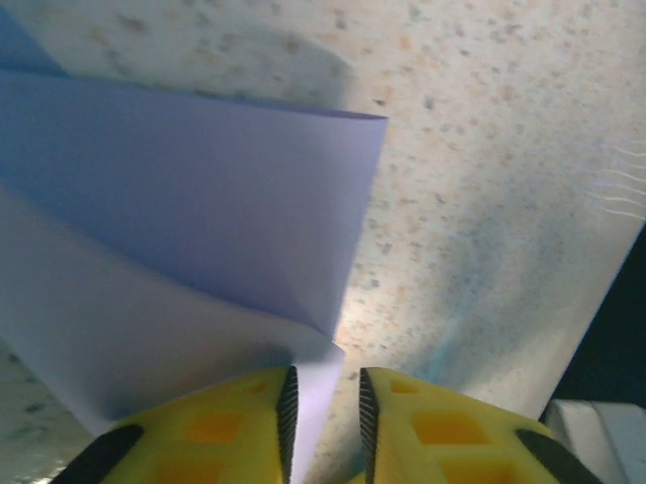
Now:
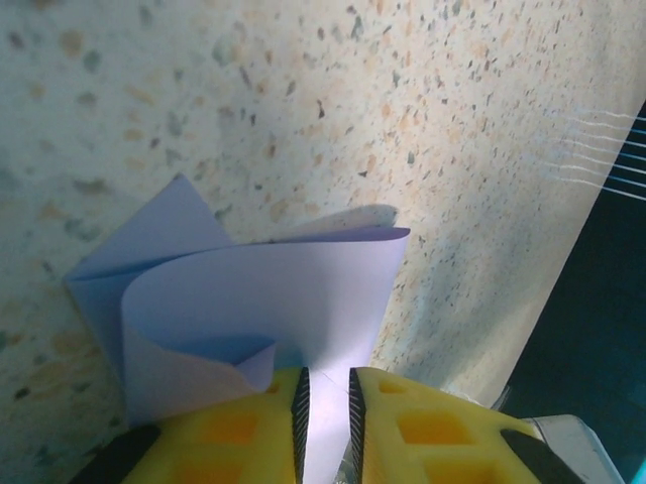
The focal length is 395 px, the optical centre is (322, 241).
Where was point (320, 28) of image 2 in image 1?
out of view
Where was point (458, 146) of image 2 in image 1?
[479, 108]
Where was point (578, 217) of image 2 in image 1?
[620, 244]
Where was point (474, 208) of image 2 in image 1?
[497, 185]
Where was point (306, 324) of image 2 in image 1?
[316, 239]
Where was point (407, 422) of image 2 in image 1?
on the gripper
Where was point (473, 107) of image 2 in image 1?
[495, 70]
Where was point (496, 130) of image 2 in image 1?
[519, 104]
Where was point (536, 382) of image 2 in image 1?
hidden
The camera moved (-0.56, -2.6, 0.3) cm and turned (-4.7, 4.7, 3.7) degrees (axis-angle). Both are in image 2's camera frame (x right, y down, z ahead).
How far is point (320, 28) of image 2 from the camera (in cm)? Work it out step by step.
Same point in image 1: out of view, so can't triangulate
Depth by eye: about 6.2 cm
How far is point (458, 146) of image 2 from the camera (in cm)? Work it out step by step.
Same point in image 1: (479, 108)
Lens distortion: small
Without the rotation = (479, 108) rotated by (4.7, -4.7, -3.7) degrees = (437, 66)
Shift in y = 66 - 146 = -80 px
Pixels from centre = 66 - 241 = -175 px
Depth = (focal length * move down - pixels from centre * move ahead) / shift = (395 * (-2.6) - (-175) * 0.3) / (-80) = (-1027 - (-52.5)) / (-80) = -974.5 / (-80) = 12.2 cm
